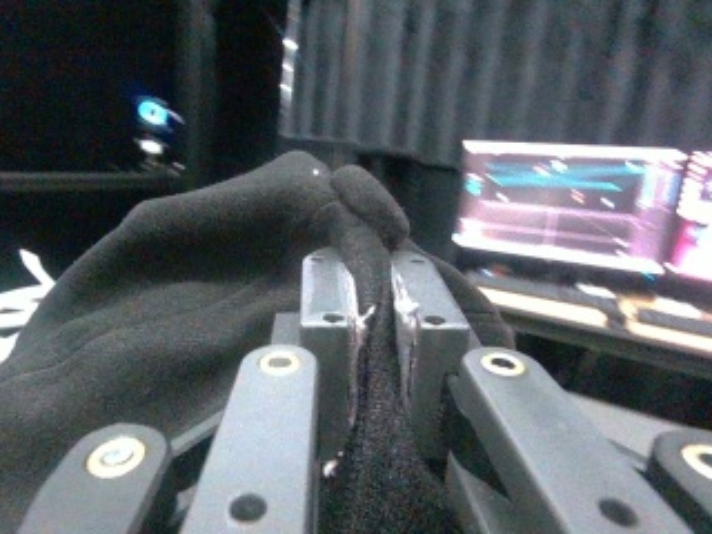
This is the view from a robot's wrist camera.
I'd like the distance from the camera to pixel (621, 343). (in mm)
1144 mm

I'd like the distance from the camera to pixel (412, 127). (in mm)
2165 mm

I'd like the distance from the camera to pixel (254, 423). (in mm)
60 mm

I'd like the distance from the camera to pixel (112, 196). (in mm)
1317 mm

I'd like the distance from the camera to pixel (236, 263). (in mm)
141 mm

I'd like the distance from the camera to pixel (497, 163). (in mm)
1663 mm

